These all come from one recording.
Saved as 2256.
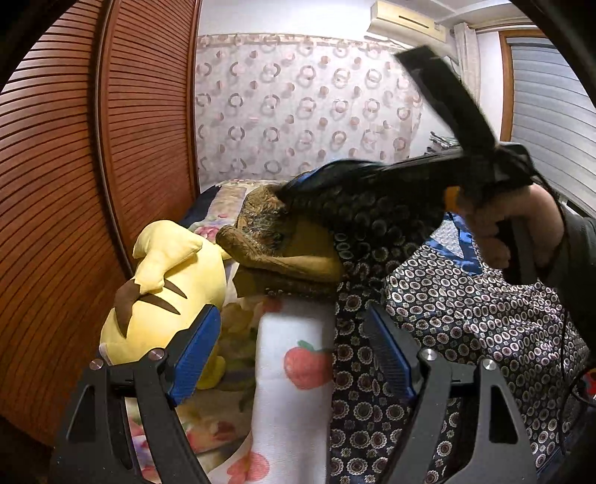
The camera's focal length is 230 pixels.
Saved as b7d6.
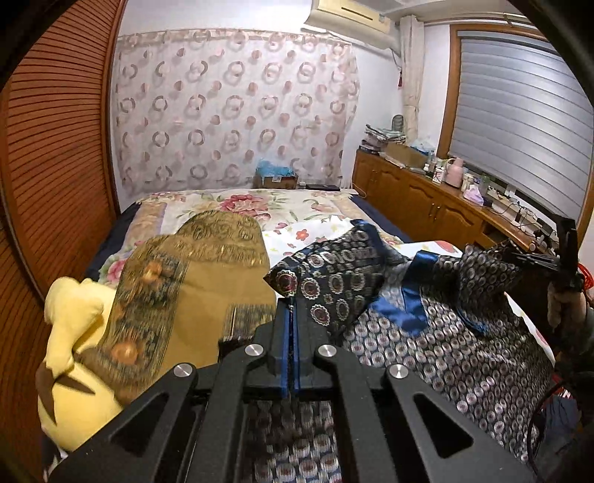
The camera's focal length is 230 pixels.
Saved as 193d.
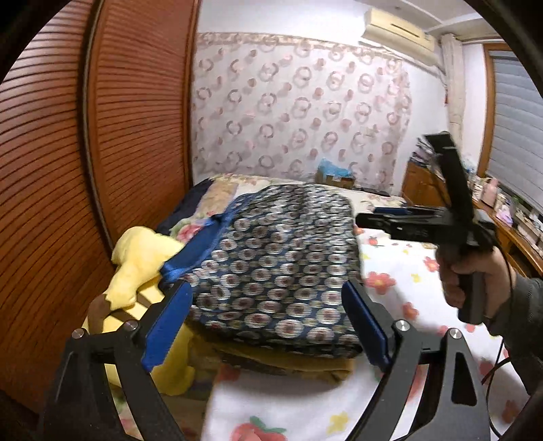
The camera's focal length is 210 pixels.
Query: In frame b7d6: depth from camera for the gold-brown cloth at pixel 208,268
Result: ~0.255 meters
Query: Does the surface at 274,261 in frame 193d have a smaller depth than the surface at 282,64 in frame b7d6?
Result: yep
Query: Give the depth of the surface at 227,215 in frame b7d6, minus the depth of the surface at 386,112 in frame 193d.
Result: -1.176 meters
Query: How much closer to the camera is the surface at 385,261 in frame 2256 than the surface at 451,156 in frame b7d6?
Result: 1.235 meters
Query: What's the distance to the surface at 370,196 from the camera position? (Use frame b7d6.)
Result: ~1.970 meters
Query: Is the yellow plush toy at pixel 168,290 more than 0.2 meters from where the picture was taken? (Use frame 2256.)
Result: yep
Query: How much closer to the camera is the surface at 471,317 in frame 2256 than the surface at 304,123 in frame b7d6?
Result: 1.556 meters
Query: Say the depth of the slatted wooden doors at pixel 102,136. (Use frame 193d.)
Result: ~0.407 meters
